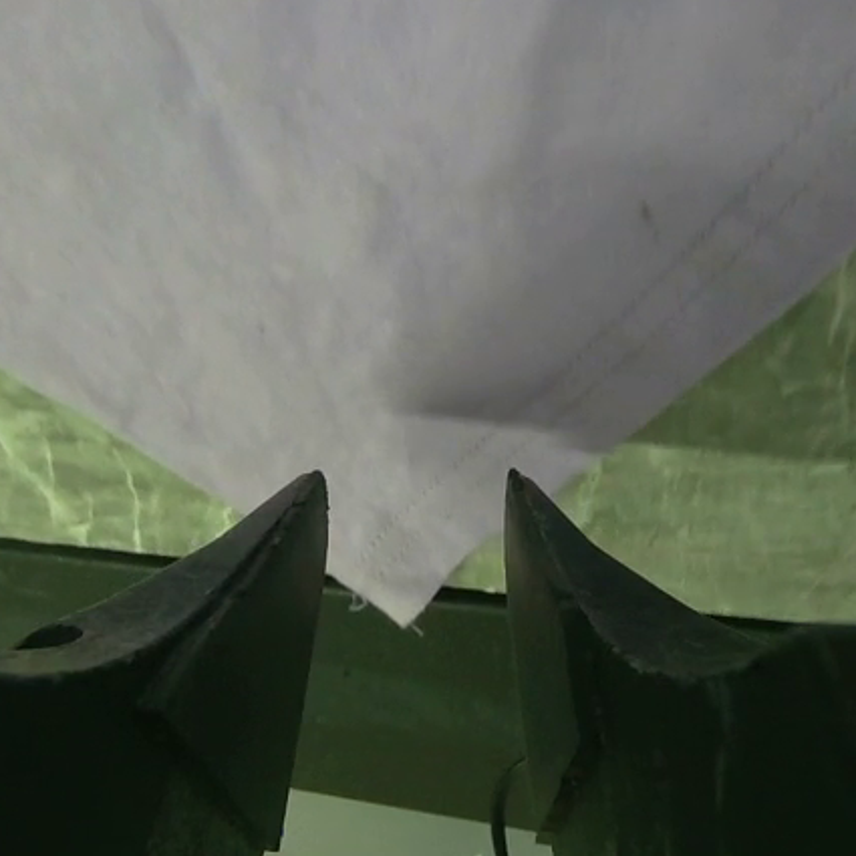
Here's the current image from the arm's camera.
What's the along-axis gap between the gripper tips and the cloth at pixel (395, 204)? 35 mm
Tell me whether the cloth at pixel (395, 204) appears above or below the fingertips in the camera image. above
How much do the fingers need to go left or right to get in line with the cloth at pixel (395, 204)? left by 3 mm
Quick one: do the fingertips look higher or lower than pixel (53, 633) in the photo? higher
